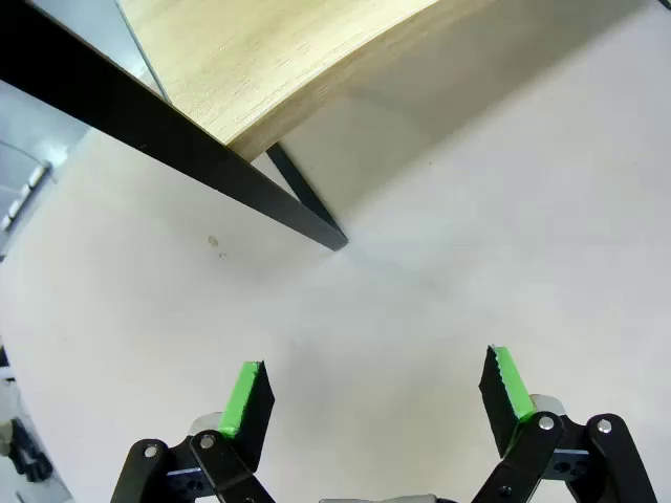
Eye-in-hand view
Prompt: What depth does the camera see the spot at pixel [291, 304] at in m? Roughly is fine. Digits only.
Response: 0.25

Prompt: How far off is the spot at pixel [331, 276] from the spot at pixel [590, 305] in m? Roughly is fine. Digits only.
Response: 0.17

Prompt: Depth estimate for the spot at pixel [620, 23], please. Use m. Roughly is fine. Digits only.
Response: 0.22

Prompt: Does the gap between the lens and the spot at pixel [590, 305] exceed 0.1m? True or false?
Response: true

